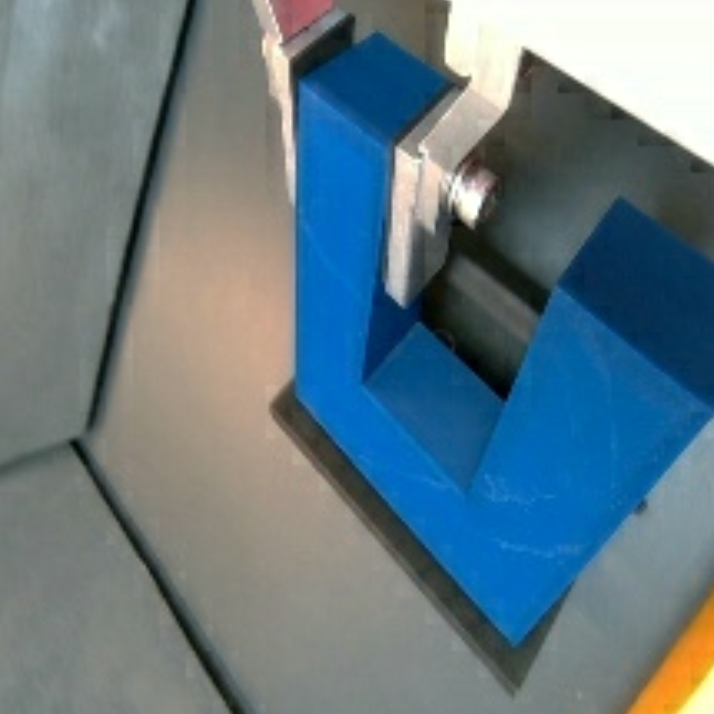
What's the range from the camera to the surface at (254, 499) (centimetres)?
About 27.8 cm from the camera.

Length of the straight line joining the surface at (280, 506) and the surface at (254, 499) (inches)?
The distance is about 0.7 in.

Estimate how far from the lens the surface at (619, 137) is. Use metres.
Maybe 0.176 m.

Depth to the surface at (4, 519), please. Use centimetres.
Approximately 33.8 cm.

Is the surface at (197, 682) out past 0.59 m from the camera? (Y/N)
N

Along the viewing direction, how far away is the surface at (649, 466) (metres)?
Close to 0.102 m.

